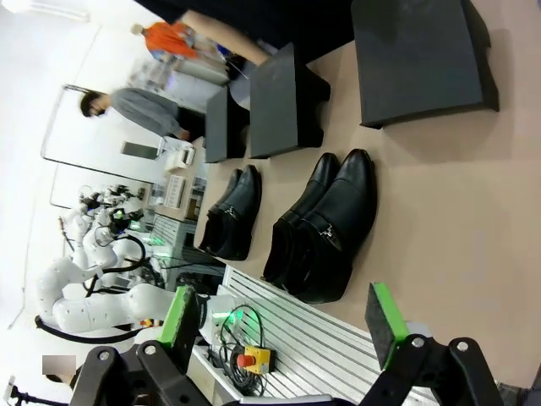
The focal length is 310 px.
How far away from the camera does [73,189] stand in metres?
4.261

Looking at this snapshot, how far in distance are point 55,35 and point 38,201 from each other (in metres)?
2.996

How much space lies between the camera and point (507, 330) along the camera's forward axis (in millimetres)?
262

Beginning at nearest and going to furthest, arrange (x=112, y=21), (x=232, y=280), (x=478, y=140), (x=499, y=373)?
1. (x=499, y=373)
2. (x=478, y=140)
3. (x=232, y=280)
4. (x=112, y=21)

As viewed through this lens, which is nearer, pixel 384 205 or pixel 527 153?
pixel 527 153

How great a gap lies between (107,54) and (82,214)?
4.233 metres

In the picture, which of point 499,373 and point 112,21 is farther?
point 112,21

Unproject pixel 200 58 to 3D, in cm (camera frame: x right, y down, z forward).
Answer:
(-104.5, -222.5, 407.9)

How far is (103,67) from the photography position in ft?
14.762

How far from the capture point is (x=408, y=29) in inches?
14.58

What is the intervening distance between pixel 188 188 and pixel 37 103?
4.071m

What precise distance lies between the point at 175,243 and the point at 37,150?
149.24 inches

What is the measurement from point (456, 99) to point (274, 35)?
63.0cm

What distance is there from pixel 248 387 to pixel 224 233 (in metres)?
0.522

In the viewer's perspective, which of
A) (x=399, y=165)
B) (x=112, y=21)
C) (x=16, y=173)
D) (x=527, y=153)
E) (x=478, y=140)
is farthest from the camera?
(x=112, y=21)

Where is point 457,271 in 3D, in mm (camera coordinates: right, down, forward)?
(242, 81, 342)

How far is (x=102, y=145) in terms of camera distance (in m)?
4.350

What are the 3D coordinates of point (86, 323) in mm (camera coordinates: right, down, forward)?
(-566, 349, 774)

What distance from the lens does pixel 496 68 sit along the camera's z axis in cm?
32.3

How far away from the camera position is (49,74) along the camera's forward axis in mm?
3906

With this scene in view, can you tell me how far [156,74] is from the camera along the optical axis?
5.022 meters

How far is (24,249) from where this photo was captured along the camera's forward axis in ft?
12.313

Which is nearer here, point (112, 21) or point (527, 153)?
point (527, 153)
